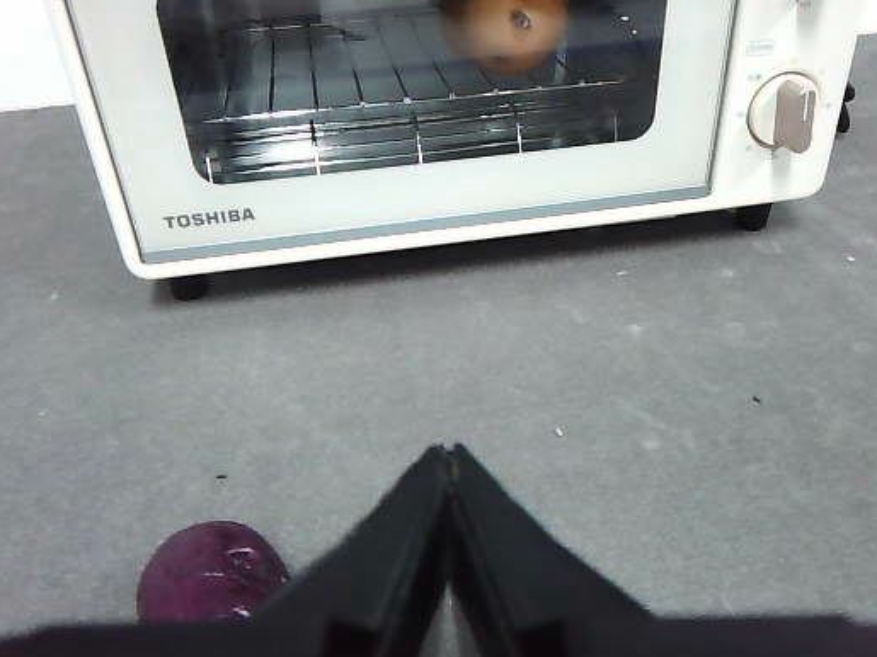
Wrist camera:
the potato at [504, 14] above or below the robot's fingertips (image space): above
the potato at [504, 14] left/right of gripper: right
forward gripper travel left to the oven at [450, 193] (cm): 27.9
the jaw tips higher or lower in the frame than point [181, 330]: lower
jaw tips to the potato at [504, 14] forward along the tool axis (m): 0.265
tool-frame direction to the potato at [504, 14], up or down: up
